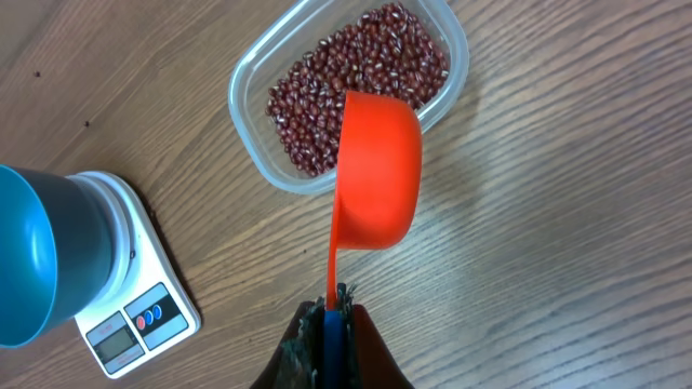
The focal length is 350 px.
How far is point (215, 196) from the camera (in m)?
0.354
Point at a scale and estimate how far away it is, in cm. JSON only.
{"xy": [141, 317], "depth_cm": 37.0}
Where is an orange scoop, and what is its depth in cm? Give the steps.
Position in the image: (381, 147)
Edge pixels: (335, 199), (414, 209)
Size in pixels = √((414 - 335)² + (209 - 199)²) = 80 px
Real size ≈ 2.8 cm
Distance from the camera = focal length · real size / size in pixels = 350 · 2.8 / 80 = 12.2 cm
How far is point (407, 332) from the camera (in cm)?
29.0
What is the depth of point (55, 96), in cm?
43.7
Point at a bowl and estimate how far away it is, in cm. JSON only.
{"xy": [320, 23], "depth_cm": 24.9}
